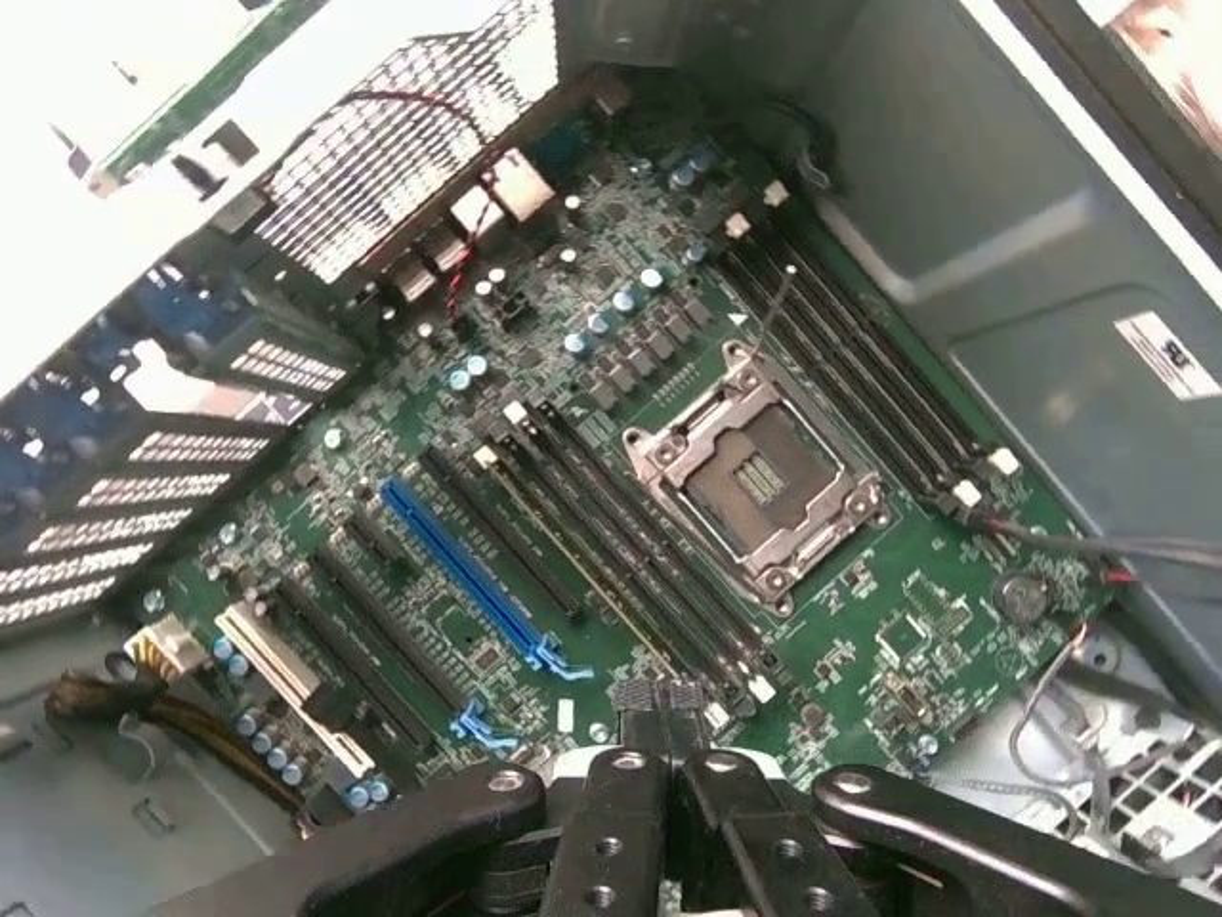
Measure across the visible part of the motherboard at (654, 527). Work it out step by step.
True span ~ 30.5 cm
Endpoints: (356, 808), (890, 306)
Apparent span = sqrt((890 - 356)**2 + (808 - 306)**2) = 733 px
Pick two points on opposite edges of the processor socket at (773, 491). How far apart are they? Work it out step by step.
True span ~ 8.5 cm
Endpoints: (691, 403), (830, 553)
Apparent span = sqrt((830 - 691)**2 + (553 - 403)**2) = 205 px
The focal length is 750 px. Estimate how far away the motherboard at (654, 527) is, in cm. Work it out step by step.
Depth = focal length * true span / apparent span = 750 * 30.5 / 733 = 31.2 cm
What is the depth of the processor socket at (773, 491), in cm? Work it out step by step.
Depth = focal length * true span / apparent span = 750 * 8.5 / 205 = 31.1 cm
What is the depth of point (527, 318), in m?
0.313
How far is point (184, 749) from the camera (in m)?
0.288
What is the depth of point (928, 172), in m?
0.245
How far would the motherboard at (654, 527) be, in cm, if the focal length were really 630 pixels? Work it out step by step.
Depth = focal length * true span / apparent span = 630 * 30.5 / 733 = 26.2 cm
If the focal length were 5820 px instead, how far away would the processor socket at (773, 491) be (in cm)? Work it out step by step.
Depth = focal length * true span / apparent span = 5820 * 8.5 / 205 = 241.3 cm
